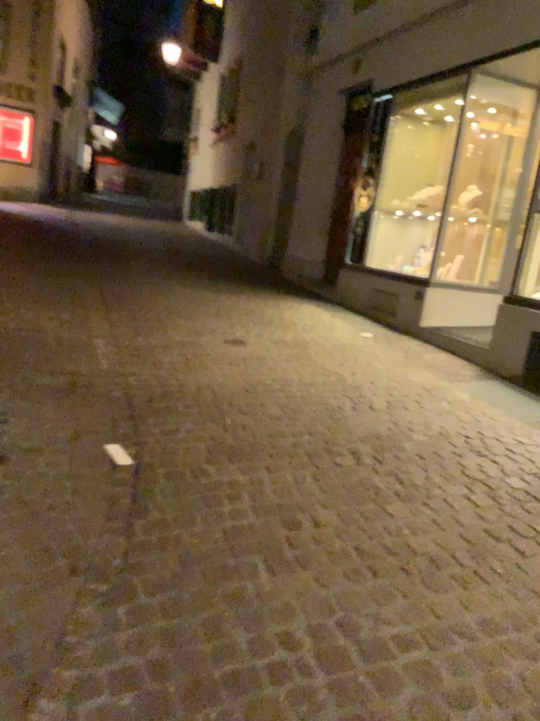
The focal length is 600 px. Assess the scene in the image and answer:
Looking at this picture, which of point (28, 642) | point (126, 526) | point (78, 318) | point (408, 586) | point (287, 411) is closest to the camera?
point (28, 642)

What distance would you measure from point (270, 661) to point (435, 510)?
3.52 ft

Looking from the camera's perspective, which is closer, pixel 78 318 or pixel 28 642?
pixel 28 642

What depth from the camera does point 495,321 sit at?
4.55m

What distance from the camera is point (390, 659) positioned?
1.64m

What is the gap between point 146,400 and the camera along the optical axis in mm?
3252

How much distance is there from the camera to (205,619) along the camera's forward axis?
1.75m

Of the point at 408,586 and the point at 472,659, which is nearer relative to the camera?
the point at 472,659

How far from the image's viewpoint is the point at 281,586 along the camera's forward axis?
6.28ft

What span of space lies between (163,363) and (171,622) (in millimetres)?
2293

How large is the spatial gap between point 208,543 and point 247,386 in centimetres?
161

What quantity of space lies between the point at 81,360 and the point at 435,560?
2.44m

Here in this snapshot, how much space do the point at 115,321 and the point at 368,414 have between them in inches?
89.1

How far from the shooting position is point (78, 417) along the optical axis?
9.57 feet

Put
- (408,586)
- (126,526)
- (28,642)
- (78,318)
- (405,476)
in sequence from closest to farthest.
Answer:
(28,642) < (408,586) < (126,526) < (405,476) < (78,318)

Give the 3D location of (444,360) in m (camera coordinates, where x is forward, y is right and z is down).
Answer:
(4.78, 1.39, 0.06)

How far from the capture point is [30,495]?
222cm

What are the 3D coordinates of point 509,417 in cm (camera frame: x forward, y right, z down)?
(362, 144, 38)

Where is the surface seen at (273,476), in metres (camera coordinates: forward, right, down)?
(2.60, 0.02, 0.53)

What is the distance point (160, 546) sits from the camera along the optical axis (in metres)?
2.06

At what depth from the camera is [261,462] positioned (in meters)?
2.71

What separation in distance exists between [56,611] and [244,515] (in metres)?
0.77

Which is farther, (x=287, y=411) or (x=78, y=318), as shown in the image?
(x=78, y=318)
